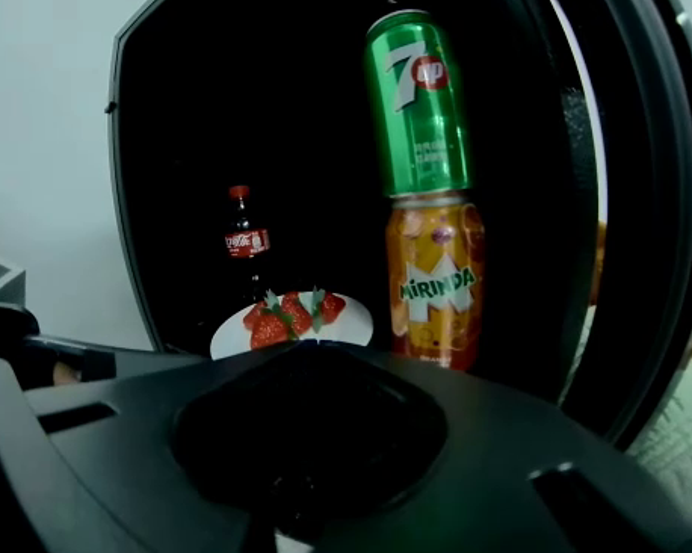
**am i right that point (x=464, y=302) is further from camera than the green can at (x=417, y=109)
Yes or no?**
yes

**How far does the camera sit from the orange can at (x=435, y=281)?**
approximately 0.105 metres

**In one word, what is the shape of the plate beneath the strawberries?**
Round

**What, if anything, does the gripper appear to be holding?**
Nothing visible

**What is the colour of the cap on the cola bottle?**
The cap on the cola bottle is red.

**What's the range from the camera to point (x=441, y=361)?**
approximately 0.118 metres

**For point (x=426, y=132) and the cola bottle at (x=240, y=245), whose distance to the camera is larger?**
the cola bottle at (x=240, y=245)

